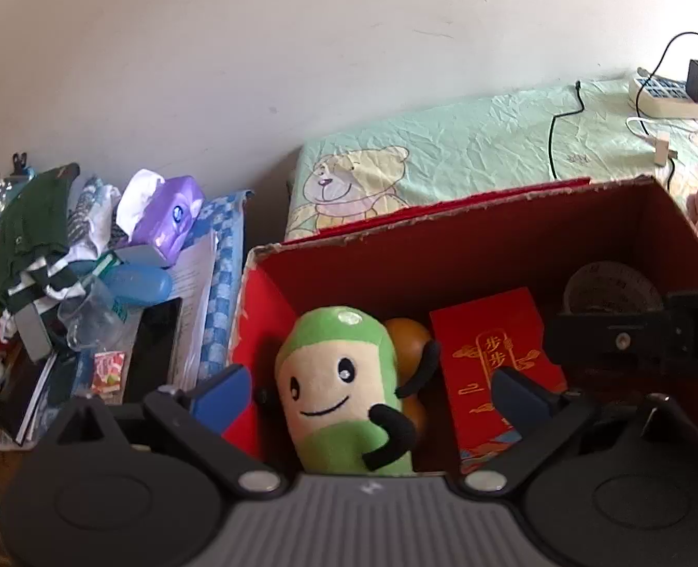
is the camera less than 110 cm away from the purple tissue pack seen at <171, 218>
(yes/no) -> yes
Distance to the red cardboard box seen at <466, 246> exceeds distance to the green plush toy seen at <339, 392> by how much? I need it in cm. -> 4.8
is the green bear-print sheet seen at <466, 148> more distant from the lens than the point at <109, 193>
(yes/no) -> no
Could you estimate how far the power strip seen at <673, 99> is from the camera? I need it in cm. -> 37.8
